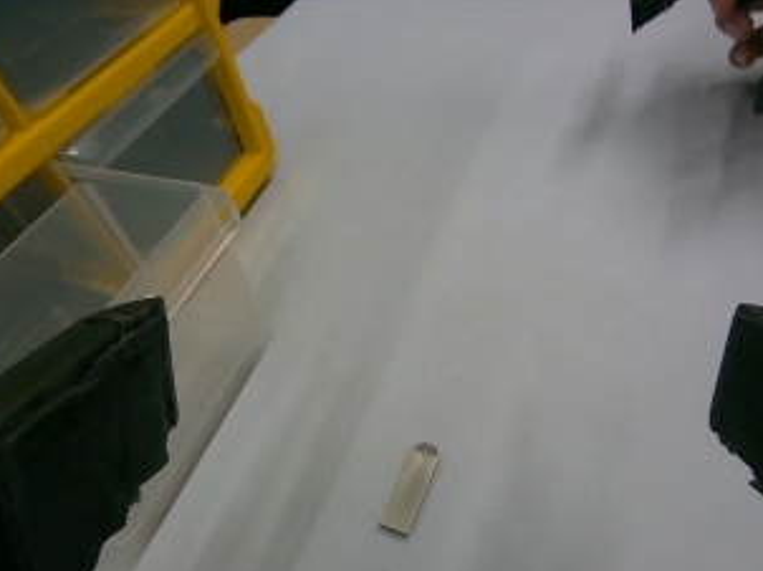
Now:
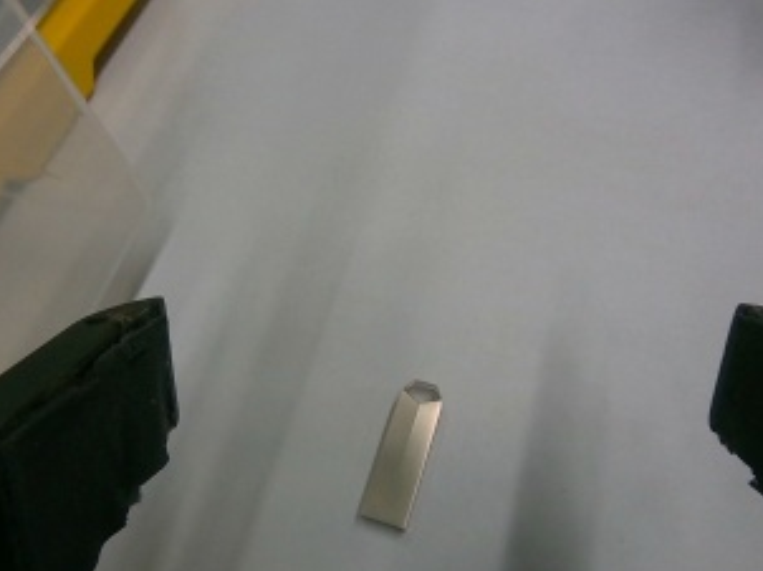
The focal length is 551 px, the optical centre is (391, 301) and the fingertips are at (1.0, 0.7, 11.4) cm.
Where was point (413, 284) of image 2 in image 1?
[428, 379]
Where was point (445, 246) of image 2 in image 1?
[453, 354]
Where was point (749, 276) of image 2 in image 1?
[678, 372]
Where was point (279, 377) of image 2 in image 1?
[333, 439]
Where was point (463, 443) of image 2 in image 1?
[451, 484]
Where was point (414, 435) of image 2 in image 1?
[418, 476]
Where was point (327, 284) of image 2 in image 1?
[371, 379]
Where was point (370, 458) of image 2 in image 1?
[388, 491]
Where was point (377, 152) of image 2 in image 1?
[413, 290]
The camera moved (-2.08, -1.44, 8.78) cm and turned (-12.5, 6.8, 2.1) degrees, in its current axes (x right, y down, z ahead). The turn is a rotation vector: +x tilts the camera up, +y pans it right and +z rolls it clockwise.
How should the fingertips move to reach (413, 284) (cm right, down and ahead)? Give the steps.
In image 1: (428, 379)
Lens distortion: small
Without the rotation = (428, 379) rotated by (12.5, -6.8, -2.1) degrees = (363, 258)
Shift in x = 363 - 413 = -50 px
Pixels from centre = 363 - 391 = -28 px
Depth = (focal length · move right - pixels from centre · move ahead) / shift = (551 · (-2.08) - (-28) · 8.78) / (-50) = (-1146.08 - (-245.84)) / (-50) = -900.24 / (-50) = 18.0 cm
Right of the camera = (x - centre x) · depth / focal length = (413 - 391) · 18.0 / 551 = 0.7 cm
Down from the camera = (y - centre y) · depth / focal length = (284 - 301) · 18.0 / 551 = -0.6 cm
Offset = (right, down, depth) - fingertips = (0.7, -0.6, 18.0) - (1.0, 0.7, 11.4) = (-0.3, -1.3, 6.6) cm
Between the fingers? no
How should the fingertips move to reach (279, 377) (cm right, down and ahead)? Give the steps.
In image 1: (333, 439)
Lens distortion: small
Without the rotation = (333, 439) rotated by (12.5, -6.8, -2.1) degrees = (271, 320)
Shift in y = 320 - 377 = -57 px
Pixels from centre = 320 - 301 = 19 px
Depth = (focal length · move down - pixels from centre · move ahead) / shift = (551 · (-1.44) - 19 · 8.78) / (-57) = (-793.44 - 166.82) / (-57) = -960.26 / (-57) = 16.8 cm
Right of the camera = (x - centre x) · depth / focal length = (279 - 391) · 16.8 / 551 = -3.4 cm
Down from the camera = (y - centre y) · depth / focal length = (377 - 301) · 16.8 / 551 = 2.3 cm
Offset = (right, down, depth) - fingertips = (-3.4, 2.3, 16.8) - (1.0, 0.7, 11.4) = (-4.4, 1.6, 5.4) cm
Between the fingers? no
